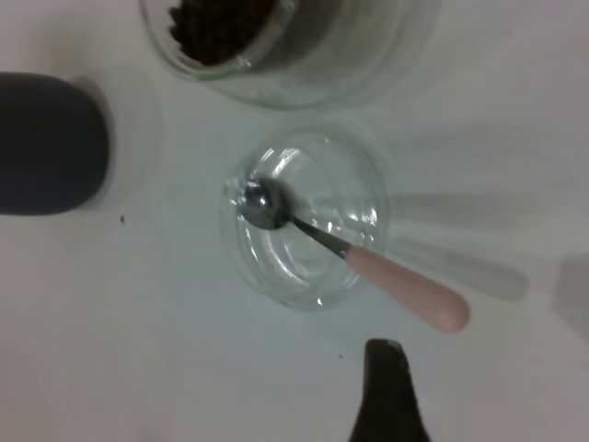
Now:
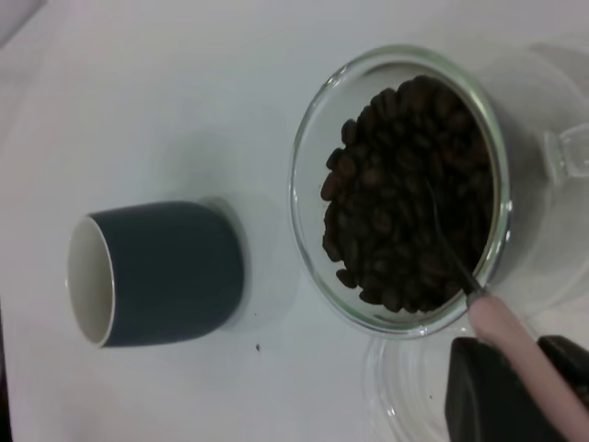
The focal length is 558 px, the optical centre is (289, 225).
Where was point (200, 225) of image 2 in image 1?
[63, 93]
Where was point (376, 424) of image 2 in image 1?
[228, 261]
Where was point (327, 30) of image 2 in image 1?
out of view
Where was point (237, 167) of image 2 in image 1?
[104, 42]
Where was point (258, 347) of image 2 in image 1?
[122, 219]
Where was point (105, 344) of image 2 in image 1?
out of view
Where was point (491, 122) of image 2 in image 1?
out of view
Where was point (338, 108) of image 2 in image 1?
out of view
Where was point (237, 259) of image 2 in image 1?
[102, 132]
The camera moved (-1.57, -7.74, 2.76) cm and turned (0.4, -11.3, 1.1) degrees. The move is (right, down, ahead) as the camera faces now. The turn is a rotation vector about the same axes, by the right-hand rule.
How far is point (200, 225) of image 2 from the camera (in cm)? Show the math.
In image 1: (63, 93)
Lens distortion: small
Corrected for the turn = (63, 93) rotated by (-0.4, 11.3, -1.1) degrees = (181, 108)
Disparity in y = 108 - 225 = -117 px
Pixels from centre = 108 - 225 = -117 px
Depth = (focal length × move down - pixels from centre × move ahead) / disparity = (558 × (-7.74) - (-117) × 2.76) / (-117) = (-4318.92 - (-322.92)) / (-117) = -3996 / (-117) = 34.2 cm
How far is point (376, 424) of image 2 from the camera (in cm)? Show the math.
In image 1: (228, 261)
Lens distortion: small
Corrected for the turn = (228, 261) rotated by (-0.4, 11.3, -1.1) degrees = (339, 265)
Disparity in y = 265 - 424 = -159 px
Pixels from centre = 265 - 225 = 40 px
Depth = (focal length × move down - pixels from centre × move ahead) / disparity = (558 × (-7.74) - 40 × 2.76) / (-159) = (-4318.92 - 110.4) / (-159) = -4429.32 / (-159) = 27.9 cm
